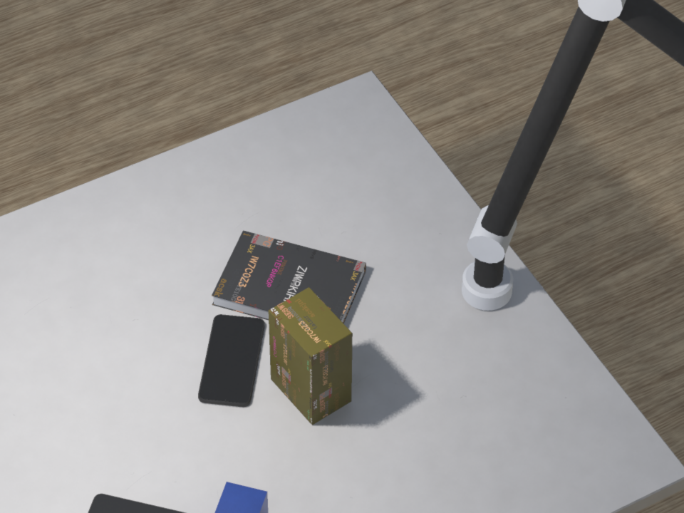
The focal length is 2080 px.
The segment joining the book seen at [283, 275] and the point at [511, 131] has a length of 1.2m.
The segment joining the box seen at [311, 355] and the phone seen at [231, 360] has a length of 0.2m.
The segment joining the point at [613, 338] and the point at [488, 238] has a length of 1.0m.
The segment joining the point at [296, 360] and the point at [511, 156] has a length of 0.4m.
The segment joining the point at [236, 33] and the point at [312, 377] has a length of 1.7m.
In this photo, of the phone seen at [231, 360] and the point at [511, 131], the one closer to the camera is the phone seen at [231, 360].
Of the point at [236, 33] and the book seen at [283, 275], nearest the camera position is the book seen at [283, 275].
